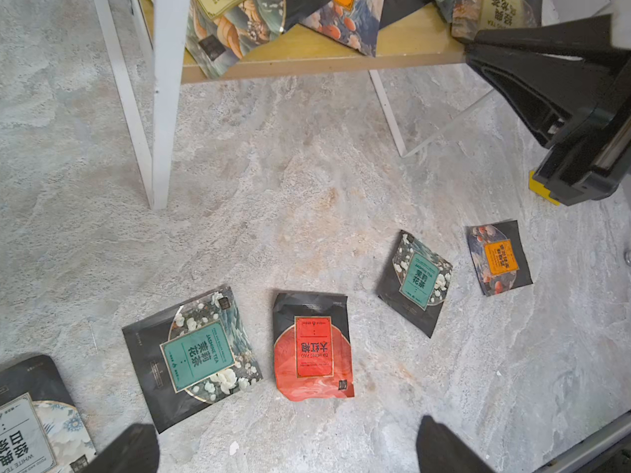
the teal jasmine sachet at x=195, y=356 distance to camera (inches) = 10.0
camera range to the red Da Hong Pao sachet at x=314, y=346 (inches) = 11.7
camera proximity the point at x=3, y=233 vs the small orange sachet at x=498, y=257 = point at x=3, y=233
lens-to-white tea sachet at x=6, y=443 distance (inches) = 7.8
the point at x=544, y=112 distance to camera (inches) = 9.1
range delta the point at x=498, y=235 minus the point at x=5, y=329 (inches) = 8.9
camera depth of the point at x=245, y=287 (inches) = 11.4
